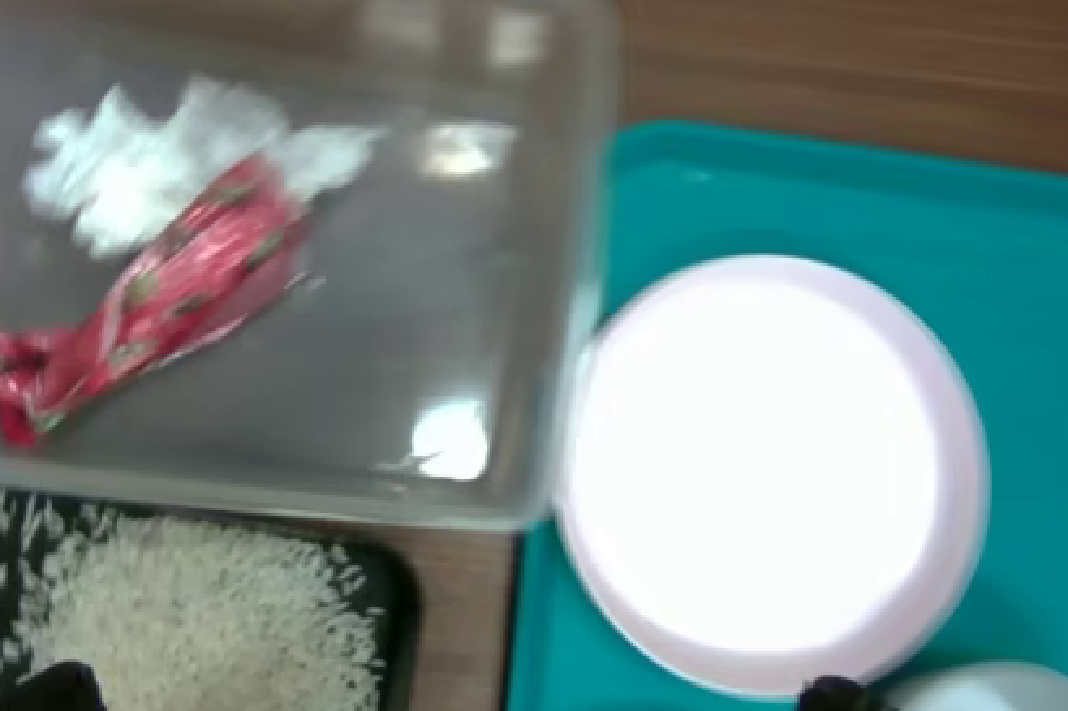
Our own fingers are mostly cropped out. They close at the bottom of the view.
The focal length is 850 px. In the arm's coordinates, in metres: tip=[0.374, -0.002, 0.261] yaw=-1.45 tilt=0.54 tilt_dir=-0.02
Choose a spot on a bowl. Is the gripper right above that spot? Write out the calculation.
Bowl: at (772, 501)
Going straight down, the gripper lands at: (397, 537)
Gap right in the image ~ 0.166 m
Gap up in the image ~ 0.016 m
Image right, in the arm's axes = (cos(yaw), sin(yaw)) = (cos(-1.45), sin(-1.45)) = (0.121, -0.993)
Image up, in the arm's axes = (-sin(yaw), cos(yaw)) = (0.993, 0.121)
Move = gap right * image right + gap up * image up = 0.166 * (0.121, -0.993) + 0.016 * (0.993, 0.121) = (0.036, -0.163) m
Goal = tip + move = (0.374, -0.002) + (0.036, -0.163) = (0.410, -0.165) m
Distance to move = sqrt(0.036**2 + (-0.163)**2) = 0.167 m
Lined up (within 0.02 m)? 0.167 >= 0.02, so no
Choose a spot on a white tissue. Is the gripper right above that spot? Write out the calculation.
White tissue: at (128, 167)
Going straight down, the gripper lands at: (397, 537)
Gap right in the image ~ -0.104 m
Gap up in the image ~ 0.141 m
Image right, in the arm's axes = (cos(yaw), sin(yaw)) = (cos(-1.45), sin(-1.45)) = (0.121, -0.993)
Image up, in the arm's axes = (-sin(yaw), cos(yaw)) = (0.993, 0.121)
Move = gap right * image right + gap up * image up = -0.104 * (0.121, -0.993) + 0.141 * (0.993, 0.121) = (0.127, 0.120) m
Goal = tip + move = (0.374, -0.002) + (0.127, 0.120) = (0.501, 0.118) m
Distance to move = sqrt(0.127**2 + 0.120**2) = 0.175 m
Lined up (within 0.02 m)? 0.175 >= 0.02, so no
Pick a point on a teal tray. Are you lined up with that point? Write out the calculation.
Teal tray: at (991, 240)
Going straight down, the gripper lands at: (397, 537)
Gap right in the image ~ 0.277 m
Gap up in the image ~ 0.139 m
Image right, in the arm's axes = (cos(yaw), sin(yaw)) = (cos(-1.45), sin(-1.45)) = (0.121, -0.993)
Image up, in the arm's axes = (-sin(yaw), cos(yaw)) = (0.993, 0.121)
Move = gap right * image right + gap up * image up = 0.277 * (0.121, -0.993) + 0.139 * (0.993, 0.121) = (0.172, -0.258) m
Goal = tip + move = (0.374, -0.002) + (0.172, -0.258) = (0.546, -0.260) m
Distance to move = sqrt(0.172**2 + (-0.258)**2) = 0.310 m
Lined up (within 0.02 m)? 0.310 >= 0.02, so no
